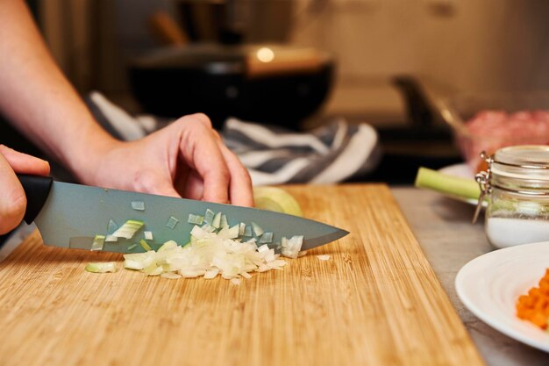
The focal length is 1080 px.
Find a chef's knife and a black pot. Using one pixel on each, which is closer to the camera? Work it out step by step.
Chef's knife: at (157, 214), depth ≈ 75.6 cm
Black pot: at (226, 87), depth ≈ 124.4 cm
Compare the depths: 75.6 < 124.4
Closer: chef's knife
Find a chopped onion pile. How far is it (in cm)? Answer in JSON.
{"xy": [202, 249], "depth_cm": 73.4}
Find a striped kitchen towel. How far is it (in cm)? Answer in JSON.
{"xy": [270, 145], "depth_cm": 109.1}
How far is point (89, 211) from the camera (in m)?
0.76
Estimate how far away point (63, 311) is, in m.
0.68
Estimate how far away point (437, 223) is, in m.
0.87
